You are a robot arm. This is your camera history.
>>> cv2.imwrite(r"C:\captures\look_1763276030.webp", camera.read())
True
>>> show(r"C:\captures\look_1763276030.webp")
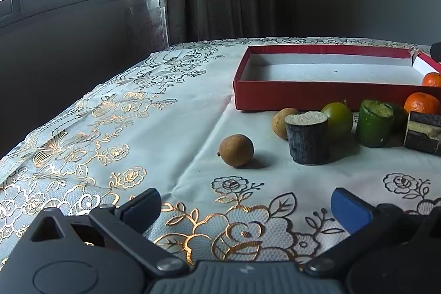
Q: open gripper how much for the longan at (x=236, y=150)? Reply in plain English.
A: In reality, the longan at (x=236, y=150) is 26 millimetres wide.
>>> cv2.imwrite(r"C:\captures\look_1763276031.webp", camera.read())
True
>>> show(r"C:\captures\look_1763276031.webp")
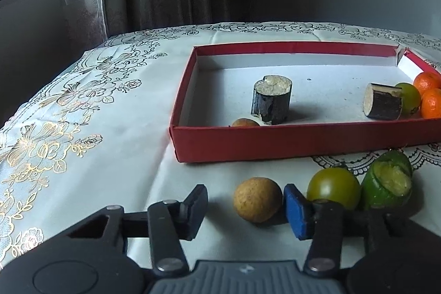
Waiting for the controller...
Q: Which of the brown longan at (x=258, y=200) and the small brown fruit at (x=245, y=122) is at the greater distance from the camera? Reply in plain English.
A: Of the brown longan at (x=258, y=200) and the small brown fruit at (x=245, y=122), the more remote from the camera is the small brown fruit.
